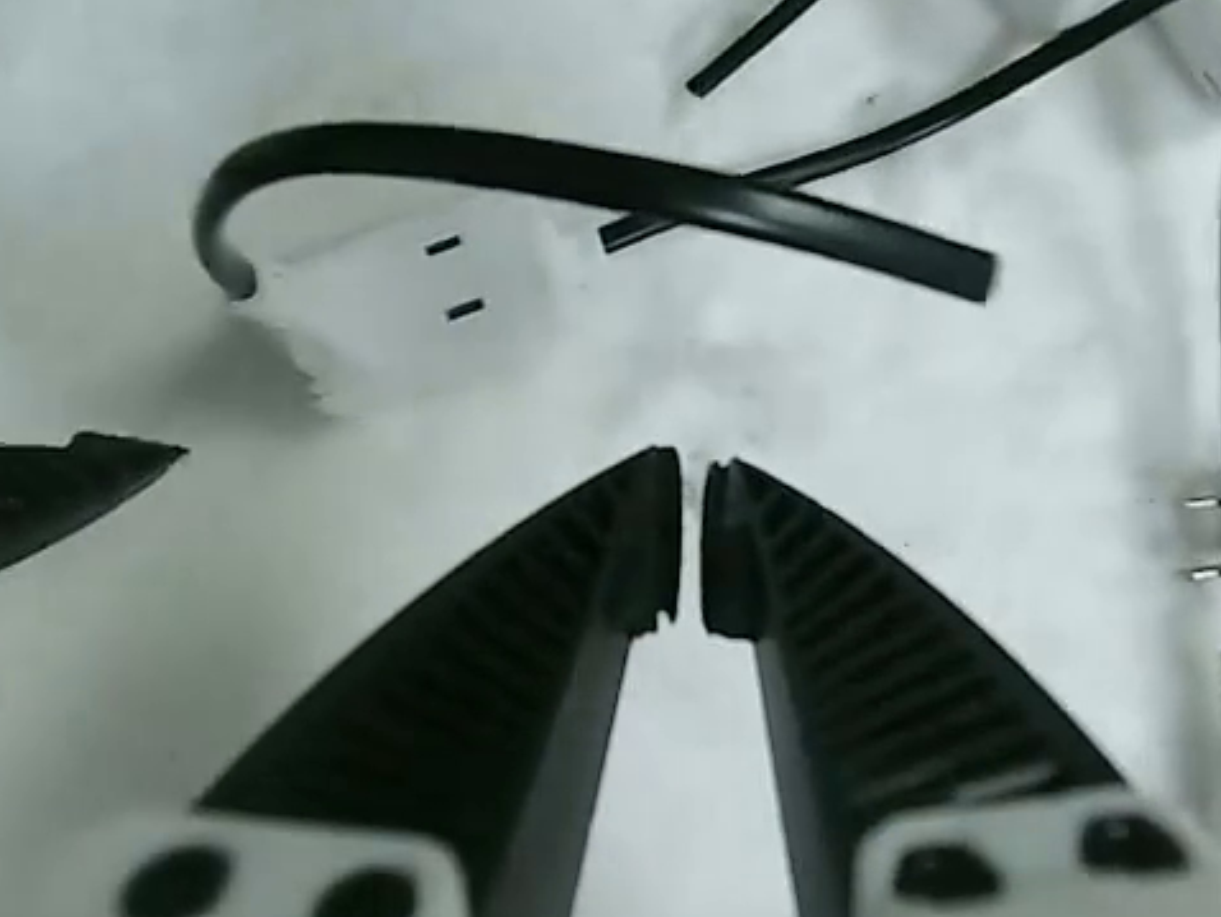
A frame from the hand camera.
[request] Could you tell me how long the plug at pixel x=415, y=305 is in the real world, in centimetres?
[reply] 5.1 centimetres.
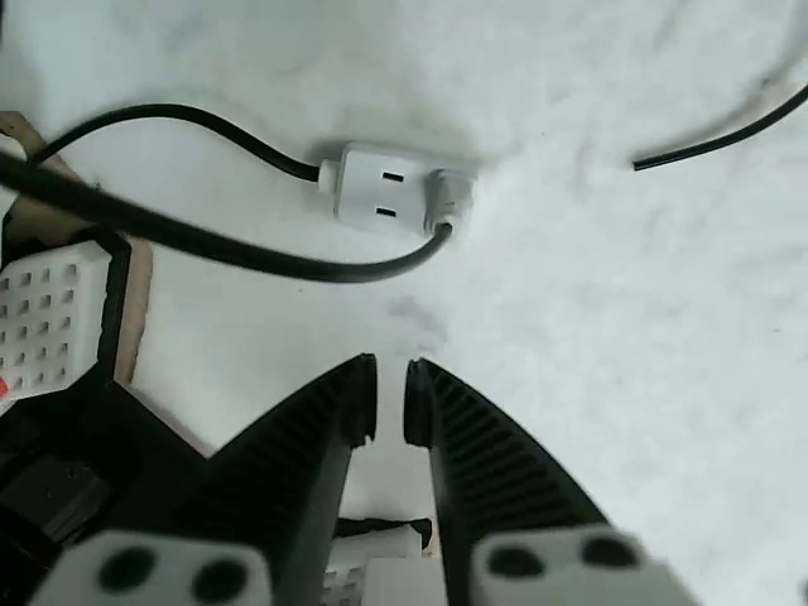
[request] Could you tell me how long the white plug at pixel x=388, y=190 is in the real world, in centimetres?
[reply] 5.4 centimetres.
